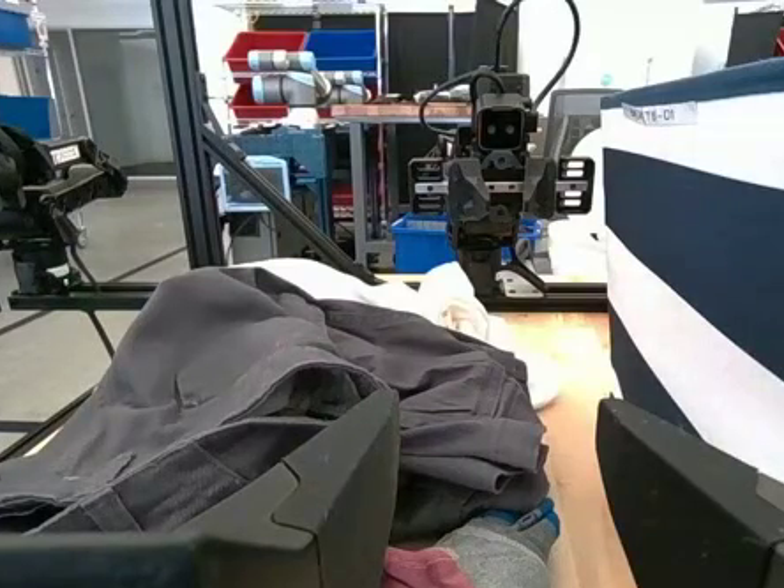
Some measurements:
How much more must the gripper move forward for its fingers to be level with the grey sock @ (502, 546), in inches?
About 5.2 in
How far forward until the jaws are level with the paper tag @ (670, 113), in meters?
About 0.185 m
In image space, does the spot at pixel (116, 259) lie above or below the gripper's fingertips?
Above
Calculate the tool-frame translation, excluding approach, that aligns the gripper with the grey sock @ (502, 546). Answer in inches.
Right by 0.6 in; down by 5.9 in
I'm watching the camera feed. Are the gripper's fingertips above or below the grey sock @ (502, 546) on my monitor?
Above
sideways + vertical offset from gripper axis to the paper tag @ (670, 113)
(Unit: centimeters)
Right by 9.2 cm; up by 5.3 cm
